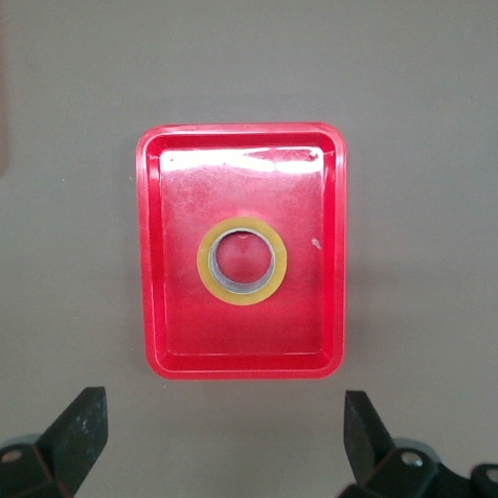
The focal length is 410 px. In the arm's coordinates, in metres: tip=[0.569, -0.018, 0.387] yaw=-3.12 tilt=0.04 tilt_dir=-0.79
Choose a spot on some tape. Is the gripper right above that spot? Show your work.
Tape: pixel (238, 293)
Spot straight below the gripper: (252, 270)
Error right in the image ≈ -0.017 m
Error up in the image ≈ -0.022 m
Image right, in the arm's axes = (cos(yaw), sin(yaw)) = (cos(-3.12), sin(-3.12)) = (-1.000, -0.022)
Image up, in the arm's axes = (-sin(yaw), cos(yaw)) = (0.022, -1.000)
Move = error right × image right + error up × image up = -0.017 × (-1.000, -0.022) + (-0.022) × (0.022, -1.000) = (0.017, 0.022) m
Target = tip + move = (0.569, -0.018) + (0.017, 0.022) = (0.586, 0.004) m
Length of the move = √(0.017² + 0.022²) = 0.028 m
Lined up (within 0.02 m)? 0.028 ≥ 0.02, so no
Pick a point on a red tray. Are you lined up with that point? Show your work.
Red tray: pixel (264, 185)
Spot straight below the gripper: (252, 270)
Error right in the image ≈ 0.017 m
Error up in the image ≈ 0.115 m
Image right, in the arm's axes = (cos(yaw), sin(yaw)) = (cos(-3.12), sin(-3.12)) = (-1.000, -0.022)
Image up, in the arm's axes = (-sin(yaw), cos(yaw)) = (0.022, -1.000)
Move = error right × image right + error up × image up = 0.017 × (-1.000, -0.022) + 0.115 × (0.022, -1.000) = (-0.014, -0.115) m
Target = tip + move = (0.569, -0.018) + (-0.014, -0.115) = (0.555, -0.133) m
Length of the move = √((-0.014)² + (-0.115)²) = 0.116 m
Lined up (within 0.02 m)? 0.116 ≥ 0.02, so no
